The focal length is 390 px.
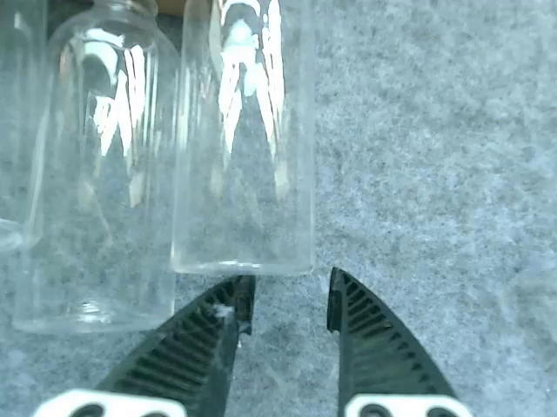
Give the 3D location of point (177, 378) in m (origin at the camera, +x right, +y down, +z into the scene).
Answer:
(-0.023, 0.036, 0.083)

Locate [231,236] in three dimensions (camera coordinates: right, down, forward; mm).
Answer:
(-20, 10, 138)

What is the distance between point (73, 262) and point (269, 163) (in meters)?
0.076

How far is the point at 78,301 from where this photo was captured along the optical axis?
0.134 metres

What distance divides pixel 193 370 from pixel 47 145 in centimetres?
10.4

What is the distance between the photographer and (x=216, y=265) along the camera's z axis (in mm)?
136

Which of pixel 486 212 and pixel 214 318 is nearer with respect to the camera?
pixel 214 318

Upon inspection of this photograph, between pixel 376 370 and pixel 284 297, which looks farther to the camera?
pixel 284 297

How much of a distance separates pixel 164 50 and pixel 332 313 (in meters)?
0.113

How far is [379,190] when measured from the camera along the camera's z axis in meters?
0.141

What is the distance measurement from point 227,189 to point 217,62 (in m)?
0.048

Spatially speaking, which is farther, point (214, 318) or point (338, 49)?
point (338, 49)

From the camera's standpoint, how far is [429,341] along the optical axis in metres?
0.134

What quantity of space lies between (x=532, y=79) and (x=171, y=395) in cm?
15.9

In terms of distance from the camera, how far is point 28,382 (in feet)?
0.426

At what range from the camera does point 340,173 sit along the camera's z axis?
5.57 inches

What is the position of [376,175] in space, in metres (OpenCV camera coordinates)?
(0.032, -0.012, 0.142)

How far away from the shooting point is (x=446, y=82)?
147 millimetres

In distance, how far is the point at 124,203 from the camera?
13.9 cm

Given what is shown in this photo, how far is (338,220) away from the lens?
13.9cm

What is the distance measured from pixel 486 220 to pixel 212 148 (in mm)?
101
